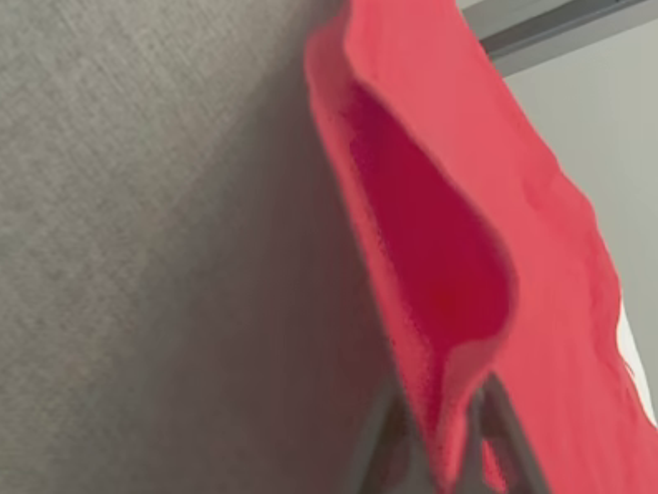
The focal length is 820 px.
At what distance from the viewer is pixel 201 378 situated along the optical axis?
171mm

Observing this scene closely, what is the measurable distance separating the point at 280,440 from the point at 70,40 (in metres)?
0.09

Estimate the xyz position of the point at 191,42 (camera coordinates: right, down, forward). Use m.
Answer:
(-0.030, -0.046, 0.193)

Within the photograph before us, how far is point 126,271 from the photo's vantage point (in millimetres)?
163

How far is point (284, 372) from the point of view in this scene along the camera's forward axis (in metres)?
0.19

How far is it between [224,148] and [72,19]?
0.137ft

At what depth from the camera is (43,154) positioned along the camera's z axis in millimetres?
155

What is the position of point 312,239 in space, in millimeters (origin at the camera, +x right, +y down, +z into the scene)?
(-4, -2, 211)

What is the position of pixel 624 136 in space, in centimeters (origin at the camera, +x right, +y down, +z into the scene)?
(26.9, -10.1, 73.0)

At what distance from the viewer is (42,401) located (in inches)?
5.63

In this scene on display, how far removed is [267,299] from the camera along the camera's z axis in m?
0.19

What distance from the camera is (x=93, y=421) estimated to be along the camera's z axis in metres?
0.15

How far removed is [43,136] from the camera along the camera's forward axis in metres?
0.16

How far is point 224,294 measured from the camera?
0.596 feet
